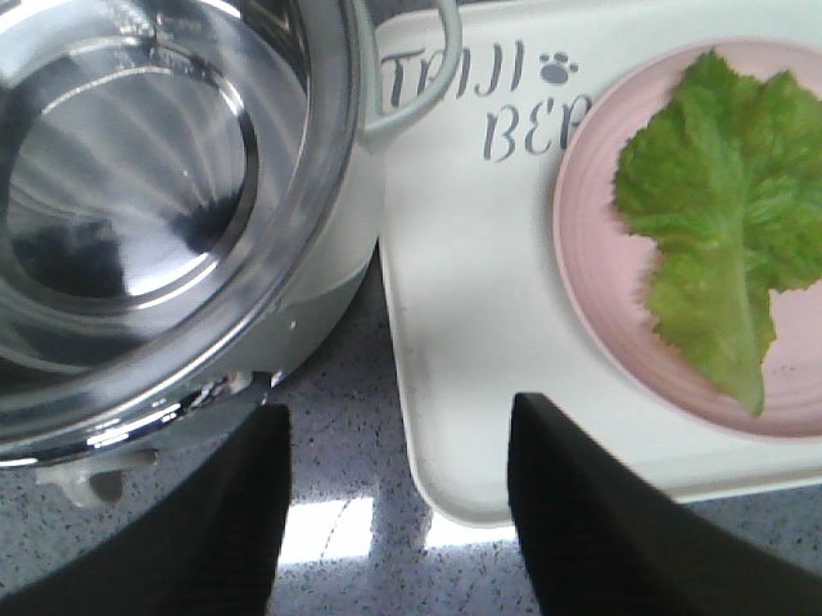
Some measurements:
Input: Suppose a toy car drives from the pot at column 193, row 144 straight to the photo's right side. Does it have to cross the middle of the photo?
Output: yes
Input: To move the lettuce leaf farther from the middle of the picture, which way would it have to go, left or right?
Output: right
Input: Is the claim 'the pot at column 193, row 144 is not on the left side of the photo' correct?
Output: no
